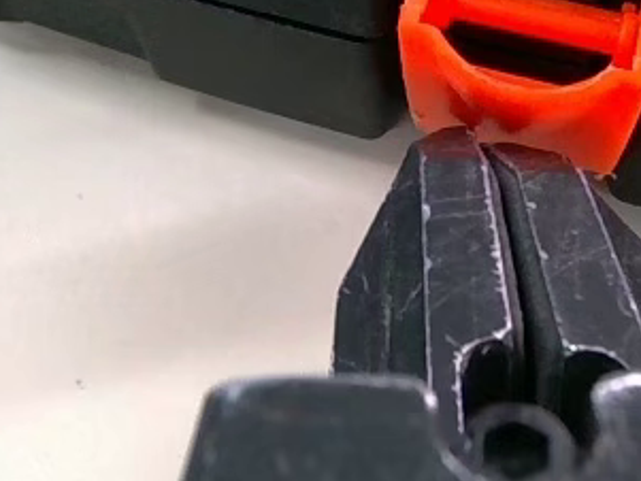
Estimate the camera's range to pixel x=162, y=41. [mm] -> About 125mm
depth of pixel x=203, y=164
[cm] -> About 14cm
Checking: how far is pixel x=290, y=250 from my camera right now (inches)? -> About 5in
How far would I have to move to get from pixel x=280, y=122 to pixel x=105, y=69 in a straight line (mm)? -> About 35mm
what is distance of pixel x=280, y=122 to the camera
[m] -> About 0.14m
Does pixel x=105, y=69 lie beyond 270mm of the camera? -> No
